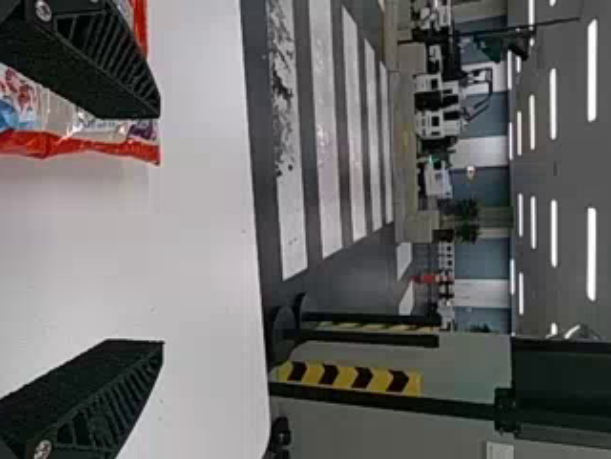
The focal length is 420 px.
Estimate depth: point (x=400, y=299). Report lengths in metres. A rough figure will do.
6.92 metres
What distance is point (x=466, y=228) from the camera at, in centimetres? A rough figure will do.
1216 centimetres
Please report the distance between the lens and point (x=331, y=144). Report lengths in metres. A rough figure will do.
3.43 metres
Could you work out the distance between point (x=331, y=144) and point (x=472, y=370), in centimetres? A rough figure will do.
203 centimetres
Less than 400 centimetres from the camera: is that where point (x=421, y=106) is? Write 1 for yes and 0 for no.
0
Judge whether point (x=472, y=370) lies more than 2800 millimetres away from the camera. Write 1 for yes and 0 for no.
0
